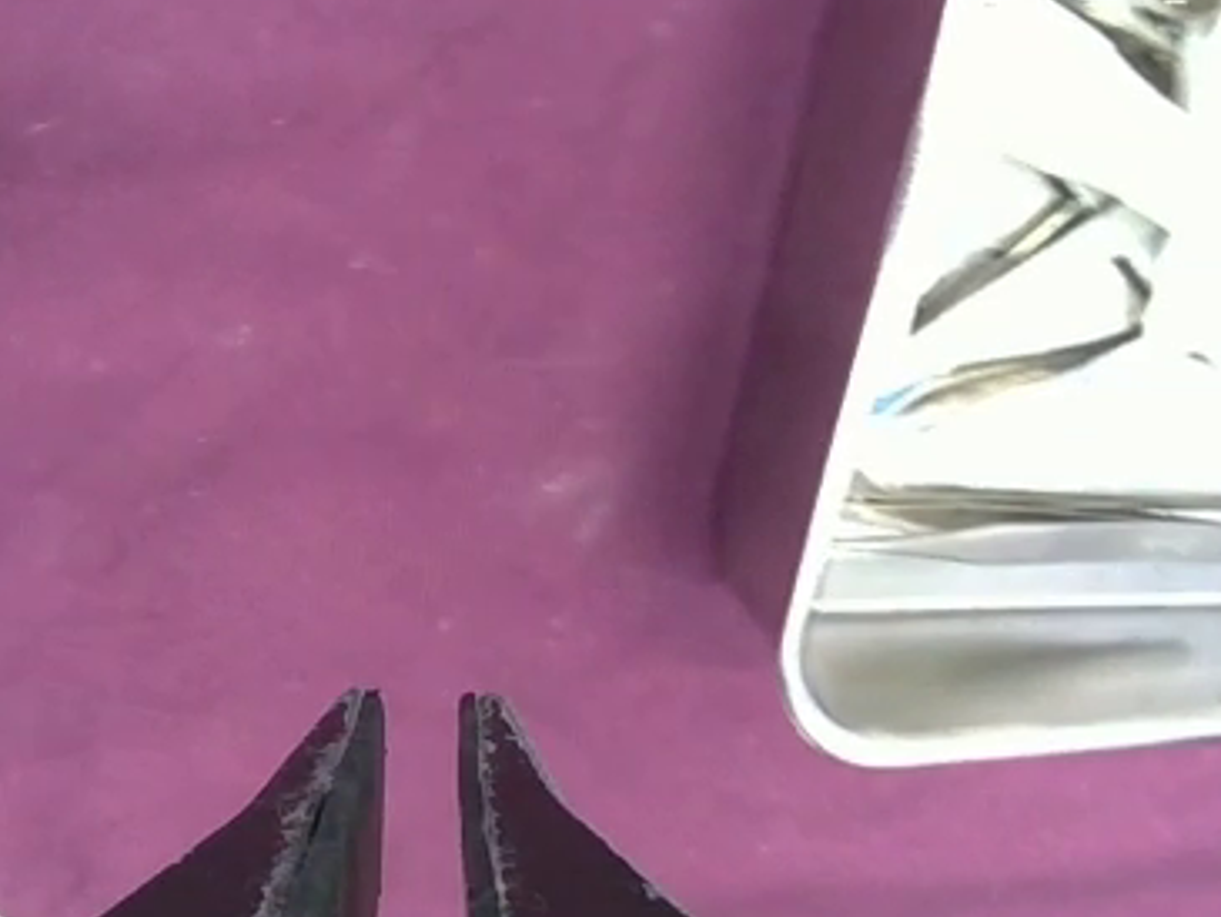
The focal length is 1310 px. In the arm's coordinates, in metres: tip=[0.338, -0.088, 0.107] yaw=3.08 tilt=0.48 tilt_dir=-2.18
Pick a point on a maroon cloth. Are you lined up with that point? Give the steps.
Maroon cloth: at (91, 199)
Spot straight below the gripper: (305, 420)
Error right in the picture ≈ -0.032 m
Error up in the picture ≈ 0.040 m
Picture right, in the arm's axes = (cos(yaw), sin(yaw)) = (cos(3.08), sin(3.08)) = (-0.998, 0.062)
Picture up, in the arm's axes = (-sin(yaw), cos(yaw)) = (-0.062, -0.998)
Move = error right × picture right + error up × picture up = -0.032 × (-0.998, 0.062) + 0.040 × (-0.062, -0.998) = (0.029, -0.042) m
New position = tip + move = (0.338, -0.088) + (0.029, -0.042) = (0.367, -0.130) m
Length of the move = √(0.029² + (-0.042)²) = 0.051 m
Lined up (within 0.02 m)? 0.051 ≥ 0.02, so no
